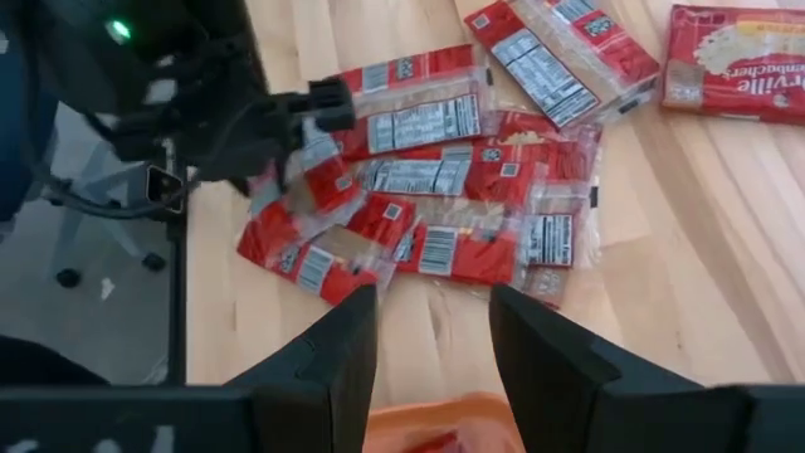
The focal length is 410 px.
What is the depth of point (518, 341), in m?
0.085
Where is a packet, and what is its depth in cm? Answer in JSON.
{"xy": [733, 76], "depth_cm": 32.6}
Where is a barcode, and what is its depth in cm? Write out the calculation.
Location: (443, 237)
Endpoints: (434, 274), (442, 228)
Size in the image = √((442 − 434)² + (274 − 228)²) = 47 px
Physical size ≈ 4.0 cm
Depth = focal length × physical size ÷ size in the image = 410 × 4.0 ÷ 47 = 34.9 cm
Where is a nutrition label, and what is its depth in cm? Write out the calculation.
Location: (437, 121)
Endpoints: (369, 133), (478, 114)
Size in the image = √((478 − 369)² + (133 − 114)²) = 111 px
Physical size ≈ 10.5 cm
Depth = focal length × physical size ÷ size in the image = 410 × 10.5 ÷ 111 = 38.8 cm
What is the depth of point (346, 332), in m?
0.075
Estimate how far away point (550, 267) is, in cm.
31.6
